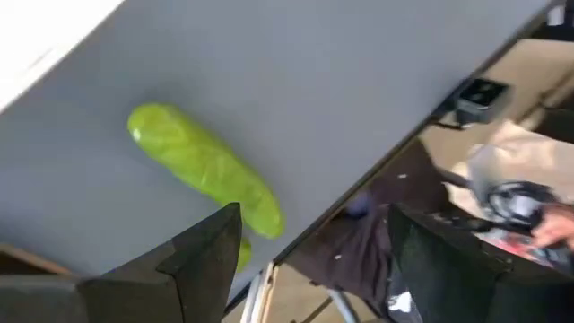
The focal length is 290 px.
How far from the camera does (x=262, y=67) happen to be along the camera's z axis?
23.9 cm

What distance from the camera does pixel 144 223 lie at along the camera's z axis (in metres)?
0.249

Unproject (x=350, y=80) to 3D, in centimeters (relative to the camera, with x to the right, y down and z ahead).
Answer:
(6.0, -8.4, 28.8)

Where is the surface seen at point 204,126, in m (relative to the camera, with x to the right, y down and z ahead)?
(-0.069, -0.031, 0.237)

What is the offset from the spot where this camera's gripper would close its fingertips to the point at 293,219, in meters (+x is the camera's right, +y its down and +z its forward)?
(-0.005, 0.044, 0.227)

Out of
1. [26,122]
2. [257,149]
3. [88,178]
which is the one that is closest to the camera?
[26,122]

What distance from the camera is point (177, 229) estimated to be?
10.50 inches

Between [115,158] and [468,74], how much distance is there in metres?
0.411

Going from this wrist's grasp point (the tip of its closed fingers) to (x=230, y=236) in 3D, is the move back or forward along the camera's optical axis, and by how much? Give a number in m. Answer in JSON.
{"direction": "back", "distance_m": 0.020}

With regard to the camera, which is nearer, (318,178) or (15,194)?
(15,194)

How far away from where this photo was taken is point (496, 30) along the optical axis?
36.1 cm

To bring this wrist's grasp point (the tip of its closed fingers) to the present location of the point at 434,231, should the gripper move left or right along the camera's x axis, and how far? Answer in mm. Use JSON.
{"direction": "right", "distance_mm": 30}

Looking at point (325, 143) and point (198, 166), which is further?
point (325, 143)

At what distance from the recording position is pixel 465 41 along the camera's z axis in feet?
1.124

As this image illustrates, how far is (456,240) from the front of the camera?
74 mm

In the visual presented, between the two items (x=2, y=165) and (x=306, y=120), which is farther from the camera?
(x=306, y=120)

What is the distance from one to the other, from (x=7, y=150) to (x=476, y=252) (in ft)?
0.830

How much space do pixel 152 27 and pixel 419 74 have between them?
27.7 centimetres

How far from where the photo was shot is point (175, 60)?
20.6 centimetres

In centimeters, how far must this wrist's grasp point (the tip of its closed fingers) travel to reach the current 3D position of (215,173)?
13.2

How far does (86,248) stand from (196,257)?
0.224m

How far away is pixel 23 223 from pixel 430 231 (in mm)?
261

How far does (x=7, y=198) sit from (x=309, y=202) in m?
0.258

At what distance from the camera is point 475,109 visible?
33.8 centimetres

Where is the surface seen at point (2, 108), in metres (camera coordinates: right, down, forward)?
(-0.172, -0.034, 0.172)

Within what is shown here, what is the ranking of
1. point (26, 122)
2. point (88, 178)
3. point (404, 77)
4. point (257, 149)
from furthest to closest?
1. point (404, 77)
2. point (257, 149)
3. point (88, 178)
4. point (26, 122)

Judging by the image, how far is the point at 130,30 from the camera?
18.6 centimetres
